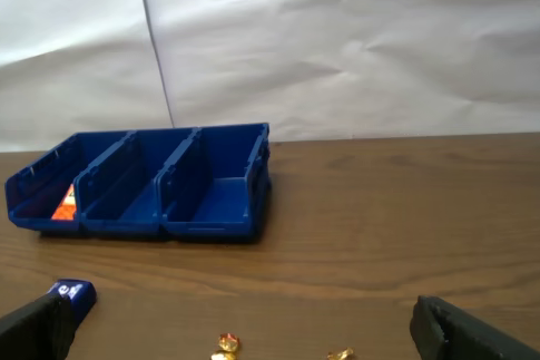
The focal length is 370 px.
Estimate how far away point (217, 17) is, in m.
0.527
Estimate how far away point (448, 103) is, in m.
0.528
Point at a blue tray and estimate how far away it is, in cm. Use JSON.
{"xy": [175, 182], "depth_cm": 40.4}
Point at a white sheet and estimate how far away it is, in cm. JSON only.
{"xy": [23, 64], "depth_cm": 63.4}
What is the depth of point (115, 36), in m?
0.572
